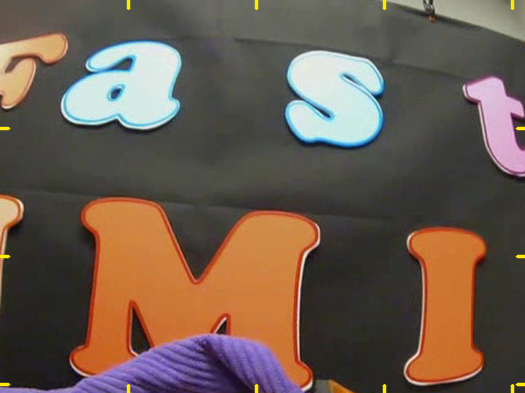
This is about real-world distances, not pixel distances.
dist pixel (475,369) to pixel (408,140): 50.7 cm
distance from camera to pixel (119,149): 67.0 cm
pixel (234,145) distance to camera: 69.8 cm
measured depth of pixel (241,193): 65.5 cm
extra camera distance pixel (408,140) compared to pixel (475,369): 17.8 cm
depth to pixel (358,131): 72.6 cm
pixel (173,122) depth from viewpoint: 70.4 cm
